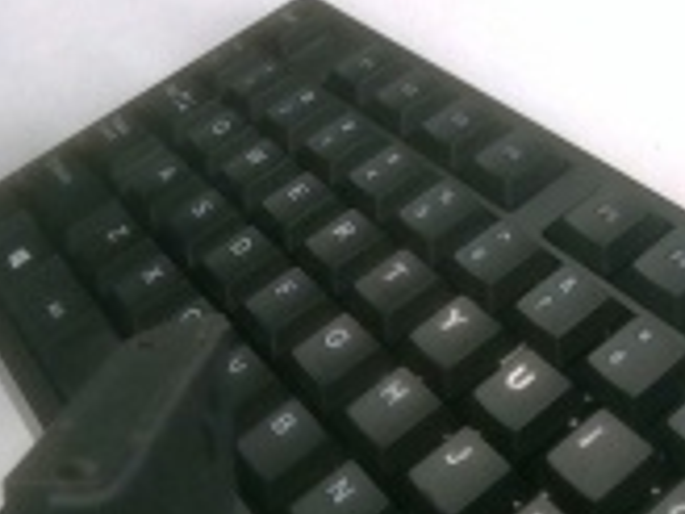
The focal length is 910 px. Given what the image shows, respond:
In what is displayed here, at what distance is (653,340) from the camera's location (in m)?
0.158

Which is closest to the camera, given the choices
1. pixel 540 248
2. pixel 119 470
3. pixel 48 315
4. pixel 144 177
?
pixel 119 470

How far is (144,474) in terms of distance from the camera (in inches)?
2.85

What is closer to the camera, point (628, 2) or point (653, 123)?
point (653, 123)

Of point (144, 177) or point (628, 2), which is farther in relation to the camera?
point (628, 2)

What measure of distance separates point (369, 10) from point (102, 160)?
10.7cm

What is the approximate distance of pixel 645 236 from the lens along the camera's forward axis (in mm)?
178

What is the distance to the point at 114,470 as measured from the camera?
7.0cm

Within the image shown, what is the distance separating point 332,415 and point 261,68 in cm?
11.6

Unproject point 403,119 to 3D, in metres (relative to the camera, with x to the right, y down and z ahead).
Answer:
(0.015, -0.033, 0.221)

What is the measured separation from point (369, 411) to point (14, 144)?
0.177 m

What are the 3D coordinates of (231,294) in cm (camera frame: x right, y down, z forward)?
(-2.3, 0.8, 19.7)

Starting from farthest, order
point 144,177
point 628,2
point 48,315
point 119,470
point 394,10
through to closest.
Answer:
point 394,10
point 628,2
point 144,177
point 48,315
point 119,470

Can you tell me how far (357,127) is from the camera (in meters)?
0.221

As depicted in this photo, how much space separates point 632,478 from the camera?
14.2 cm

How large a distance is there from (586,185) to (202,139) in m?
0.098

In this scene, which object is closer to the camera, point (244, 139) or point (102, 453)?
point (102, 453)

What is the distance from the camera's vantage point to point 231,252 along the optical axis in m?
0.203

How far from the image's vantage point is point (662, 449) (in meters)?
0.148

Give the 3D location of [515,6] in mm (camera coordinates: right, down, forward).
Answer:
(54, -77, 284)

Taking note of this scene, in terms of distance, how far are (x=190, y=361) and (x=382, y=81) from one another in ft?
0.520

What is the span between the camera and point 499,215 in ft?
0.640

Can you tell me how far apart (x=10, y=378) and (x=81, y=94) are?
0.115 metres
